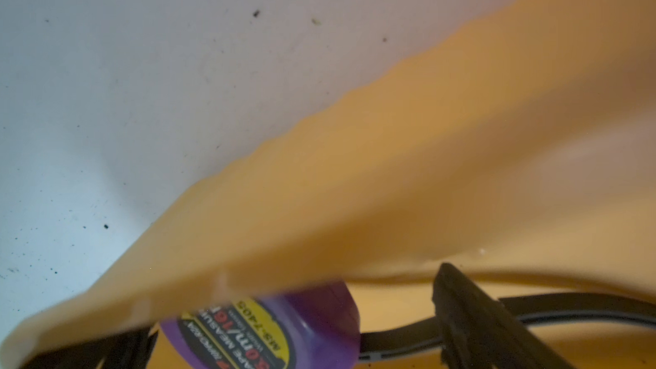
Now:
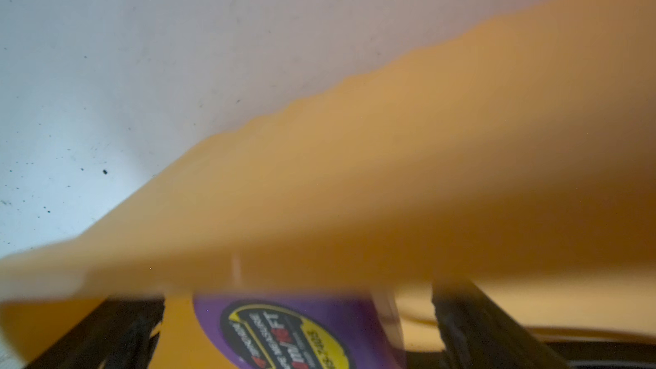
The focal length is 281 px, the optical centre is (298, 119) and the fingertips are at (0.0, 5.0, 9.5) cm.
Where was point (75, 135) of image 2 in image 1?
[74, 196]
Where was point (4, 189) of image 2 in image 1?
[11, 257]
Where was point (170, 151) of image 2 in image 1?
[164, 199]
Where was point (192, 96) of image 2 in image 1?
[177, 148]
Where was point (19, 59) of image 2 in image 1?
[18, 135]
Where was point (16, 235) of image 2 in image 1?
[26, 301]
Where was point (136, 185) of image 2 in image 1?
[137, 234]
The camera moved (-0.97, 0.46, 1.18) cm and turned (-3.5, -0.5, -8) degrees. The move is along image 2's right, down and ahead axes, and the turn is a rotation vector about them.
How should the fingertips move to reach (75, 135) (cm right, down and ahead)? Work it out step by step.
Match in image 1: (74, 196)
Lens distortion: small, but non-square pixels can throw off triangulation
Estimated depth ≈ 13.3 cm
Right of the camera = (x - centre x) * depth / focal length = (75 - 298) * 13.3 / 281 = -10.6 cm
Down from the camera = (y - centre y) * depth / focal length = (135 - 119) * 13.3 / 281 = 0.8 cm
Offset = (right, down, depth) - fingertips = (-10.6, 0.8, 13.3) - (0.0, 5.0, 9.5) = (-10.6, -4.2, 3.8) cm
Is that point where the fingertips would close? no
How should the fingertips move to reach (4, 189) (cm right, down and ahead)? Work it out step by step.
Match in image 1: (11, 257)
Lens distortion: small
With the camera's turn undone = (11, 257) rotated by (3.5, 0.5, 8) degrees = (8, 196)
Shift in y = 196 - 189 = 7 px, too small to triangulate
Estimated depth ≈ 18.7 cm
Right of the camera ≈ -19.7 cm
Down from the camera ≈ 4.4 cm
Offset = (right, down, depth) - fingertips = (-19.7, 4.4, 18.7) - (0.0, 5.0, 9.5) = (-19.7, -0.6, 9.2) cm
Is that point where the fingertips would close? no
